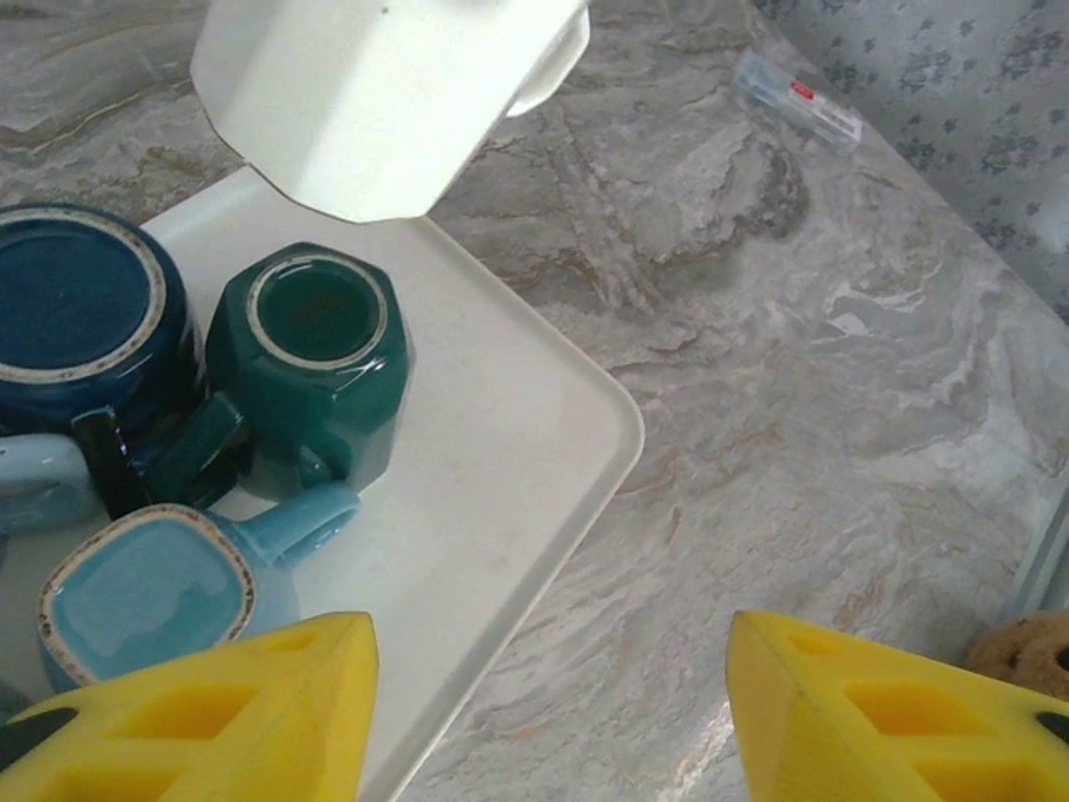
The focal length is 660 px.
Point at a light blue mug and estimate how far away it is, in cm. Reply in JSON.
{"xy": [45, 485], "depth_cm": 23.6}
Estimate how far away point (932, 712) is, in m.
0.07
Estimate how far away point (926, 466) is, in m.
0.46
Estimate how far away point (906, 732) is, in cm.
7.0
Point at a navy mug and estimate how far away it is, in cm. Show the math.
Pixel: (102, 351)
Endpoints: (103, 213), (103, 500)
Size in pixels = 500 − 213 = 287 px
Real size ≈ 10.6 cm
Depth = focal length × real size / size in pixels = 660 × 10.6 / 287 = 24.4 cm
